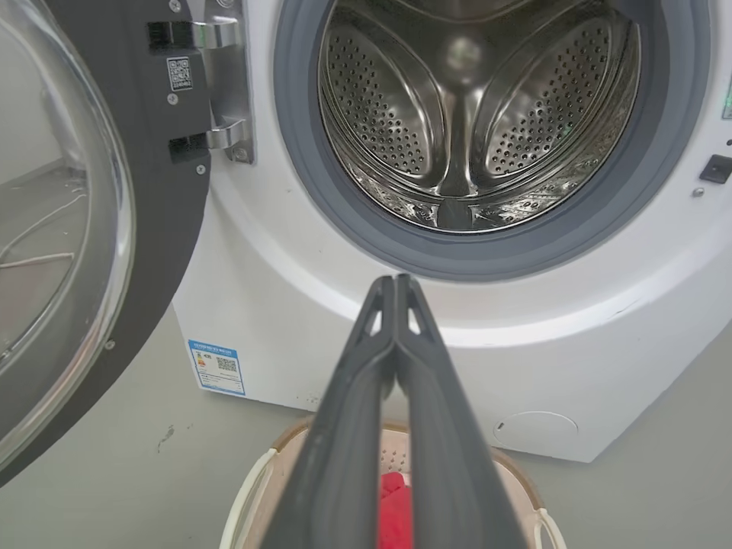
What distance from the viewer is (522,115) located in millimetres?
637

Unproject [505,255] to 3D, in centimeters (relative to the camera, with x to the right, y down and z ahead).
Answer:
(14.3, -2.0, 37.7)

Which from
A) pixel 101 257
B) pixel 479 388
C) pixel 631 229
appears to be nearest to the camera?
pixel 101 257

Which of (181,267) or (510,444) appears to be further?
(510,444)

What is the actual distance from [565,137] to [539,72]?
0.128 m

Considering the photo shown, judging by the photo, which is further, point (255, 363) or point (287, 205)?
point (255, 363)

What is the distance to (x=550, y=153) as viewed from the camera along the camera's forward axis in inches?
26.05

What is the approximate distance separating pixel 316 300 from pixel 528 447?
0.387 metres

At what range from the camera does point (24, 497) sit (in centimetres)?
50.1

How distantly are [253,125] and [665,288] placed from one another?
0.413 meters

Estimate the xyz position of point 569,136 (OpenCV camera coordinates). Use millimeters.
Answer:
(369, -250, 643)

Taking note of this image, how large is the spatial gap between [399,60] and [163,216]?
19.44 inches

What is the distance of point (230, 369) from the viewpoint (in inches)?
21.63

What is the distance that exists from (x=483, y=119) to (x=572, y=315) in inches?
16.35

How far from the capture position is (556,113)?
628 mm

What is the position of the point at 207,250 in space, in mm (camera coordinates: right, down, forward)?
(-168, -25, 417)

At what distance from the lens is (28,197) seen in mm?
232

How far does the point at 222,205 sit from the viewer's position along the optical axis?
38.0 centimetres

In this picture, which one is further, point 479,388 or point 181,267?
point 479,388

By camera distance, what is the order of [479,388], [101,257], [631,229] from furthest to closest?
[479,388]
[631,229]
[101,257]

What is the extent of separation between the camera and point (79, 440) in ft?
1.843

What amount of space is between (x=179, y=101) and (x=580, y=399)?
1.714 ft

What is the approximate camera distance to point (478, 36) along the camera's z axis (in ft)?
1.894
